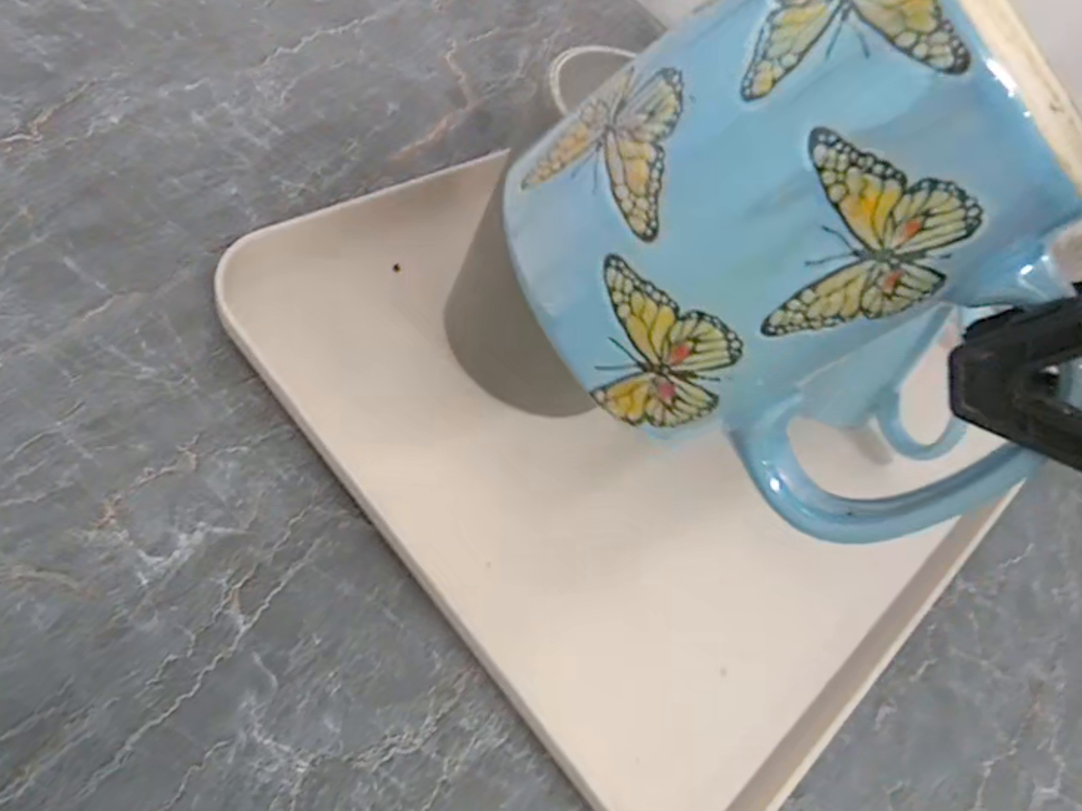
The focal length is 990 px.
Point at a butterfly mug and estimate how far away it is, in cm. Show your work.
Position in the image: (822, 179)
Opposite edges: (630, 423), (1059, 85)
Span in the image = sqrt((1059 - 630)^2 + (423 - 85)^2) = 546 px
True span ≈ 11.4 cm
Depth = focal length * true span / span in the image = 990 * 11.4 / 546 = 20.7 cm
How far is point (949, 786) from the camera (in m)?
0.355
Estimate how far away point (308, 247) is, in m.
0.414
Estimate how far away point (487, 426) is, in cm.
38.5
